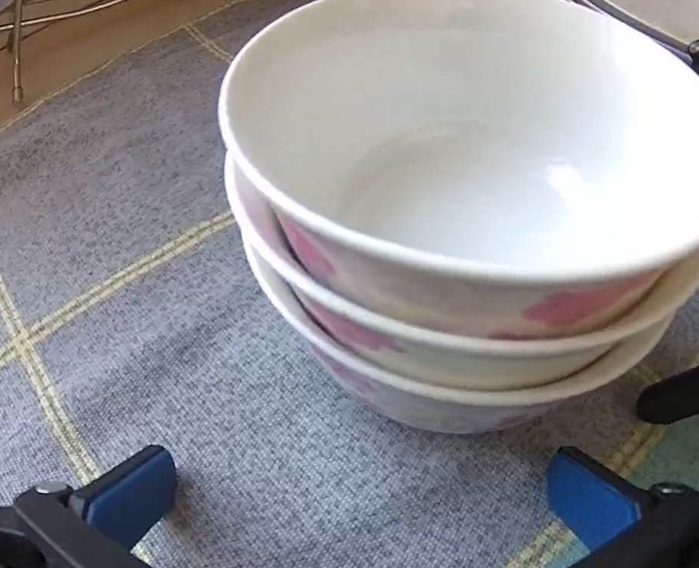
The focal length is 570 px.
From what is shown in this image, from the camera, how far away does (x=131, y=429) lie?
15.8 cm

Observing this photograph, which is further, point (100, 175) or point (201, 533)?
point (100, 175)

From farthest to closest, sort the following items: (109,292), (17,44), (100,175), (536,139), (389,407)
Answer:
(17,44) → (100,175) → (109,292) → (536,139) → (389,407)

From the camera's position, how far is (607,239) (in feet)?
0.43

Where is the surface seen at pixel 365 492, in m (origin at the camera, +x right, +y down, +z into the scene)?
(0.004, 0.055, 0.144)

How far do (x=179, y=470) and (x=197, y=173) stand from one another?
12.5 centimetres

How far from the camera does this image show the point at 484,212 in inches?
5.85

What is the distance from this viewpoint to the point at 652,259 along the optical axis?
0.245 ft

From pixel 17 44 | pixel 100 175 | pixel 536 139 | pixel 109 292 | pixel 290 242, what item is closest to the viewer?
pixel 290 242

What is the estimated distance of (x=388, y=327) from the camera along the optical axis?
3.59 inches

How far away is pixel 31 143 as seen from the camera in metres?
0.24

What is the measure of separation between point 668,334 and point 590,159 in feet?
0.25

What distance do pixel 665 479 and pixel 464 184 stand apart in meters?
0.10

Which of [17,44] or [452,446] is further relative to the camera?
[17,44]

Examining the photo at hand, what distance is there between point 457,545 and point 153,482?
0.08 m

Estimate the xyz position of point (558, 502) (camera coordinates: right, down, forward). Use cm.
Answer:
(5.2, 5.4, 12.8)

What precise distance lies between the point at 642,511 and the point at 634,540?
0.74 inches

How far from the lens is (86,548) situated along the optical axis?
0.07 metres

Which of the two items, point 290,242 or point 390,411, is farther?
point 390,411

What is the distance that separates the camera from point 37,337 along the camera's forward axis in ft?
0.58

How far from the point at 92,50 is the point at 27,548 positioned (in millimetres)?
315

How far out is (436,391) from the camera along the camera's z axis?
104mm

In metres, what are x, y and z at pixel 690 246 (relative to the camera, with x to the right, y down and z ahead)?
(0.053, -0.007, 0.078)
